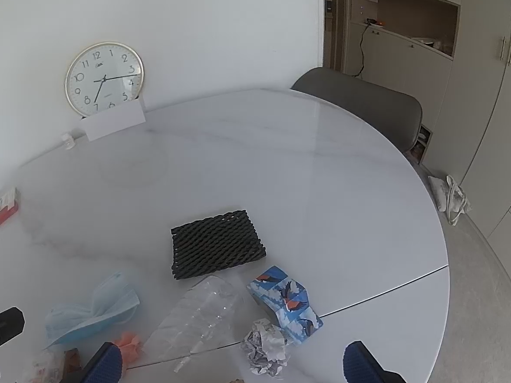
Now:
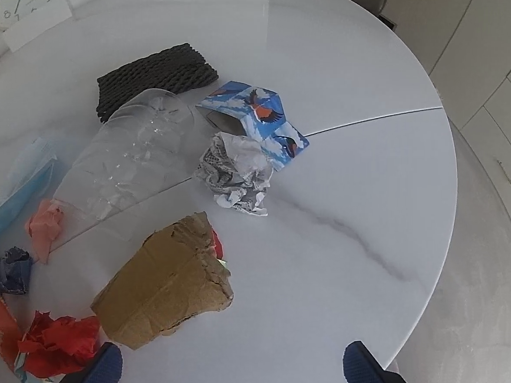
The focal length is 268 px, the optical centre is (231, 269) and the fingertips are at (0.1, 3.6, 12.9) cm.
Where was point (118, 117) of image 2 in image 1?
[192, 300]
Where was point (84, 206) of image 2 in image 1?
[161, 354]
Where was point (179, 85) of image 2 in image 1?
[236, 260]
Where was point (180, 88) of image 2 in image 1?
[237, 262]
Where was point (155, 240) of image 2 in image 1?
out of view
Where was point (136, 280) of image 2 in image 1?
out of view
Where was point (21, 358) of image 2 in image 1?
out of view
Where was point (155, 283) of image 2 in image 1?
out of view
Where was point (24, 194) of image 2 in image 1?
[108, 320]
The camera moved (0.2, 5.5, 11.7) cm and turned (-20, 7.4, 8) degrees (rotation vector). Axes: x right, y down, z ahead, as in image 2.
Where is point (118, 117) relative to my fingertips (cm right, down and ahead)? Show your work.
Same point in image 1: (192, 300)
Lens distortion: too large to triangulate
Estimated depth: about 16.6 cm
Right of the camera: about -8.6 cm
Down from the camera: about -11.5 cm
Offset = (right, down, depth) - fingertips = (-8.6, -11.5, 16.6) - (0.1, 3.6, 12.9) = (-8.7, -15.1, 3.7) cm
Would the fingertips close on that exact spot? no
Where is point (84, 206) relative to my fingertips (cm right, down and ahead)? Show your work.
Same point in image 1: (161, 354)
Lens distortion: too large to triangulate
Estimated depth: about 15.8 cm
Right of the camera: about -10.0 cm
Down from the camera: about -4.3 cm
Offset = (right, down, depth) - fingertips = (-10.0, -4.3, 15.8) - (0.1, 3.6, 12.9) = (-10.1, -7.9, 2.9) cm
Would the fingertips close on that exact spot? no
